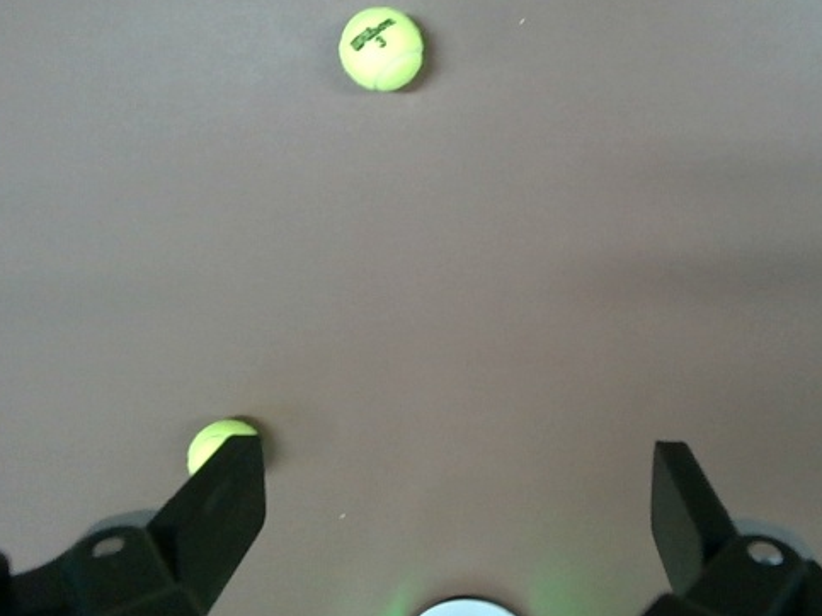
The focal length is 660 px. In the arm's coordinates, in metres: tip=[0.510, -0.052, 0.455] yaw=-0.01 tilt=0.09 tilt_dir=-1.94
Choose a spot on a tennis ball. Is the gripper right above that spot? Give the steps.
Tennis ball: at (380, 41)
Spot straight below the gripper: (506, 208)
Offset right in the image ≈ -0.097 m
Offset up in the image ≈ 0.147 m
Image right, in the arm's axes = (cos(yaw), sin(yaw)) = (cos(-0.01), sin(-0.01)) = (1.000, -0.010)
Image up, in the arm's axes = (-sin(yaw), cos(yaw)) = (0.010, 1.000)
Move = offset right * image right + offset up * image up = -0.097 * (1.000, -0.010) + 0.147 * (0.010, 1.000) = (-0.096, 0.148) m
Goal = tip + move = (0.510, -0.052) + (-0.096, 0.148) = (0.414, 0.096) m
Length of the move = sqrt((-0.096)^2 + 0.148^2) = 0.176 m
Lined up (within 0.02 m)? 0.176 >= 0.02, so no
